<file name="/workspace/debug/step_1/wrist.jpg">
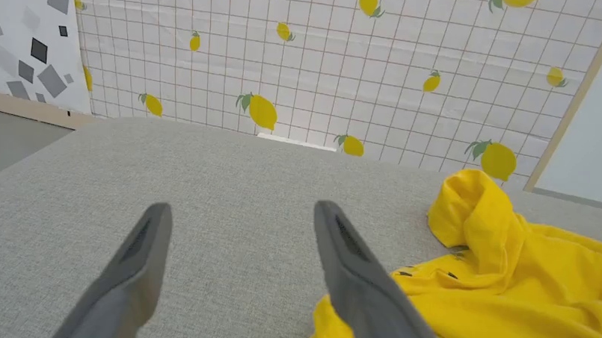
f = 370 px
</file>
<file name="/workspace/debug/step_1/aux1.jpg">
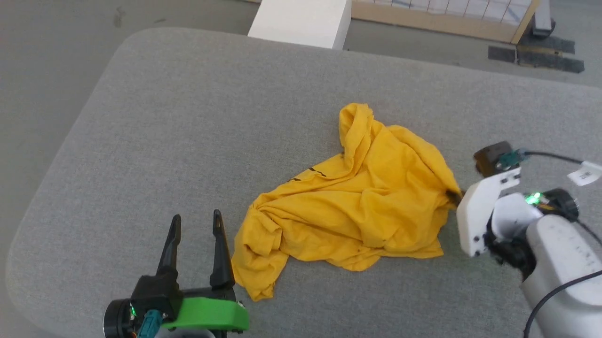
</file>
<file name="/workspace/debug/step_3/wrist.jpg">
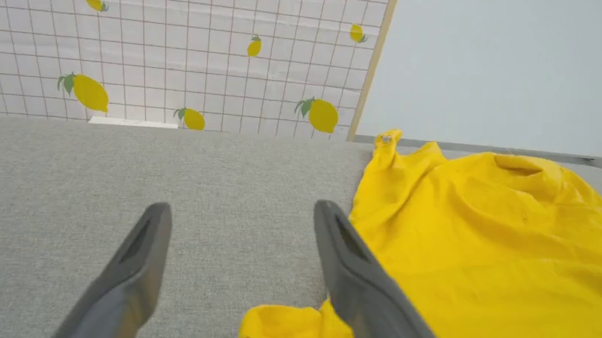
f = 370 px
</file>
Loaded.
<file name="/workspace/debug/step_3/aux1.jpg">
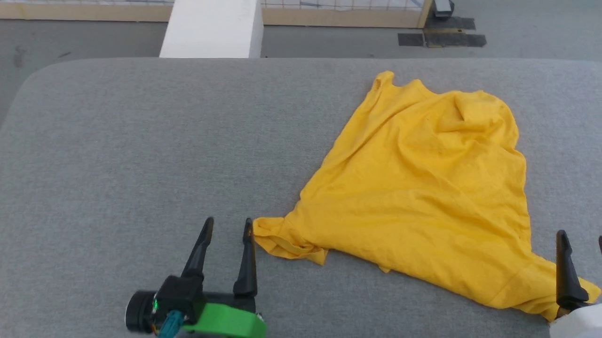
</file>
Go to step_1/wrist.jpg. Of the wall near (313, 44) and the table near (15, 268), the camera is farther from the wall.
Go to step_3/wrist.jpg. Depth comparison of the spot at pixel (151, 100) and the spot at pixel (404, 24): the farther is the spot at pixel (404, 24).
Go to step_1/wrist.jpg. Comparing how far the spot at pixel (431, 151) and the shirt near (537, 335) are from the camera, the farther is the spot at pixel (431, 151).
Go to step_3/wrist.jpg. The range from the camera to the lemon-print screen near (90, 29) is 74.7 centimeters.
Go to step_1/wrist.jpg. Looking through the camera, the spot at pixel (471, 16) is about 83.9 centimeters away.
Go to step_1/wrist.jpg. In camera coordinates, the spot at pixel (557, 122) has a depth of 90.7 centimeters.
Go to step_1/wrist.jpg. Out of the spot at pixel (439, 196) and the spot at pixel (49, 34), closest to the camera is the spot at pixel (439, 196).
